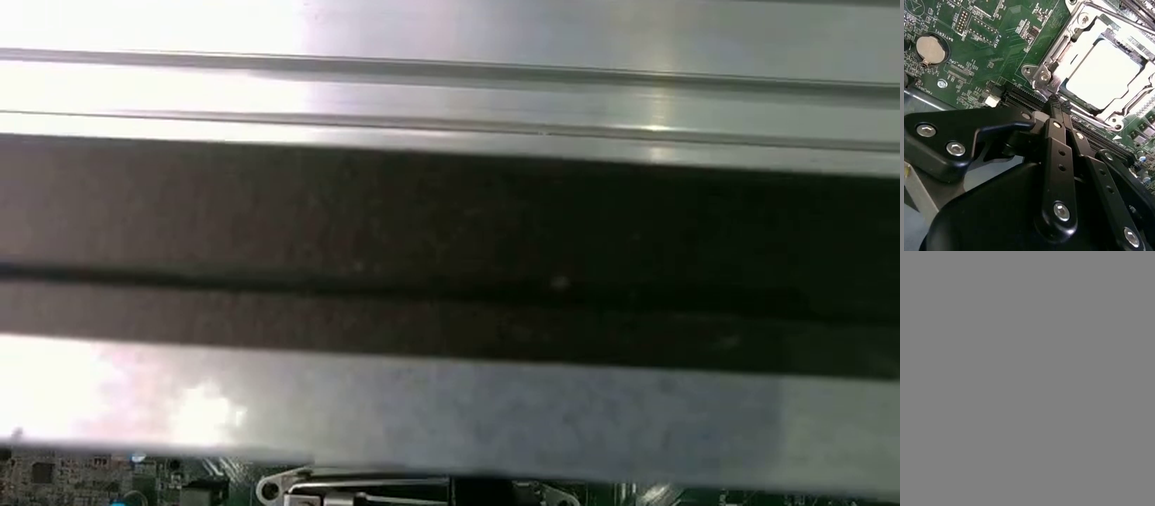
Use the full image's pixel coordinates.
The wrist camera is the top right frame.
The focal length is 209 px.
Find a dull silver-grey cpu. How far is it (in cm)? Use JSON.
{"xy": [1102, 73], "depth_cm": 14.9}
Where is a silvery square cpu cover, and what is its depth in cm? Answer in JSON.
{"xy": [1053, 65], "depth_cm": 14.9}
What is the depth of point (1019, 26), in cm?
14.0
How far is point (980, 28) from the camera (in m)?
0.142
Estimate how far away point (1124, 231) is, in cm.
6.5
